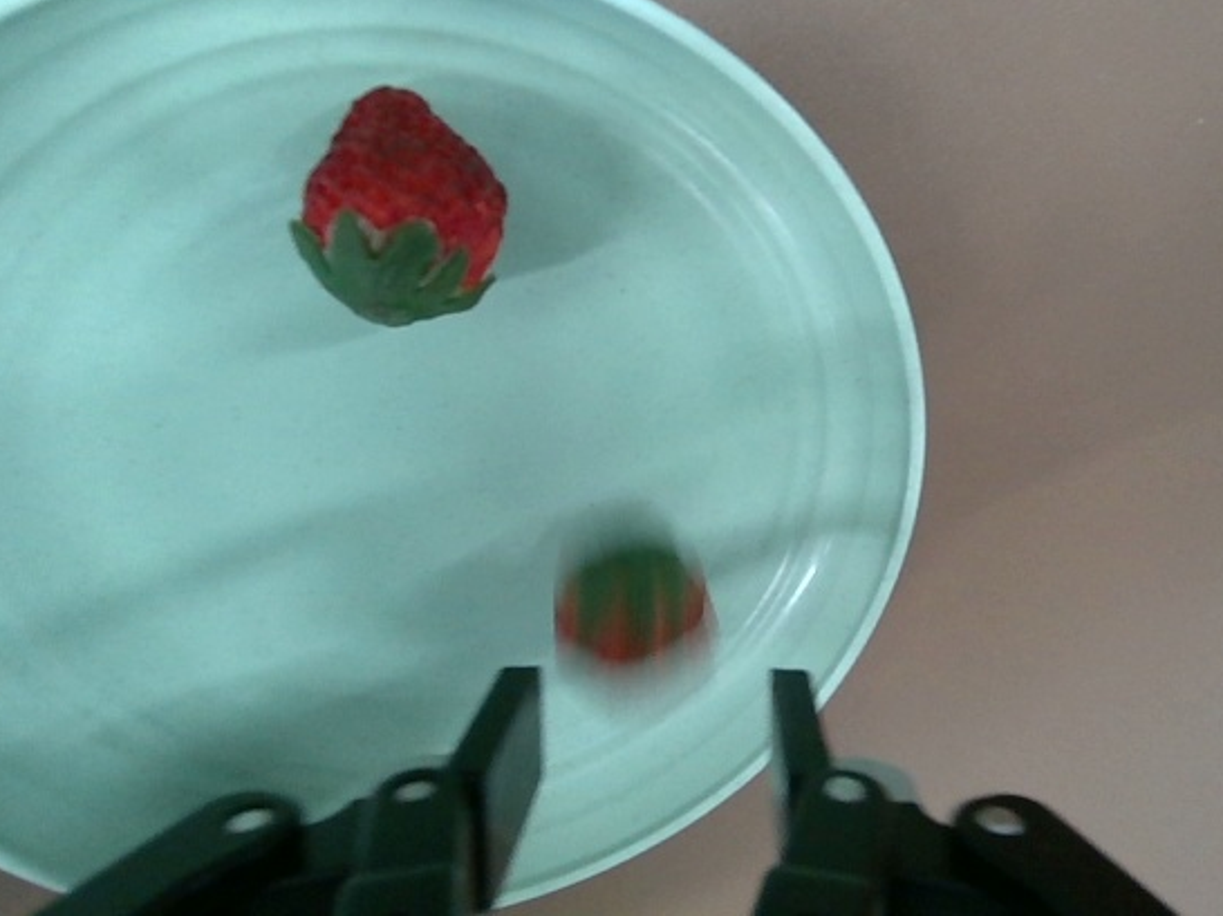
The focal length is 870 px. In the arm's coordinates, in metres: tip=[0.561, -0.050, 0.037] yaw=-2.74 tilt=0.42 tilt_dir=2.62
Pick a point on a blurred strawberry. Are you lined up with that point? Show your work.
Blurred strawberry: pixel (632, 605)
Spot straight below the gripper: (635, 652)
Error right in the picture ~ 0.001 m
Error up in the picture ~ 0.007 m
Picture right, in the arm's axes = (cos(yaw), sin(yaw)) = (cos(-2.74), sin(-2.74)) = (-0.920, -0.391)
Picture up, in the arm's axes = (-sin(yaw), cos(yaw)) = (0.391, -0.920)
Move = error right * picture right + error up * picture up = 0.001 * (-0.920, -0.391) + 0.007 * (0.391, -0.920) = (0.002, -0.007) m
Target = tip + move = (0.561, -0.050) + (0.002, -0.007) = (0.563, -0.057) m
Distance to move = sqrt(0.002**2 + (-0.007)**2) = 0.007 m
Lined up (within 0.02 m)? 0.007 < 0.02, so yes
